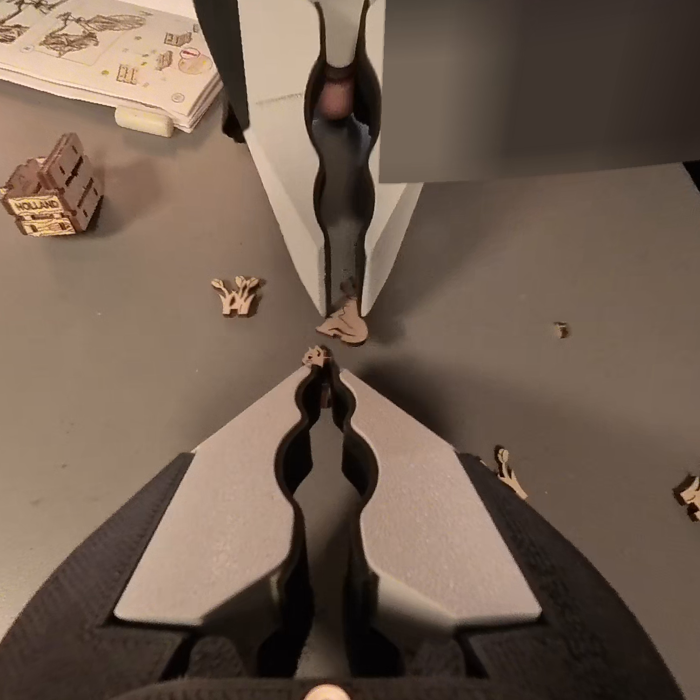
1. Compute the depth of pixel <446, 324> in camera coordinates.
approximately 188 mm
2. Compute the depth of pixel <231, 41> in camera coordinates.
approximately 150 mm
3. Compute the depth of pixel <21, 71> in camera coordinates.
approximately 249 mm
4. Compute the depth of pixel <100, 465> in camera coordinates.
approximately 149 mm
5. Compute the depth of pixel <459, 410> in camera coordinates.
approximately 167 mm
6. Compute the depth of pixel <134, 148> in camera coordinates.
approximately 235 mm
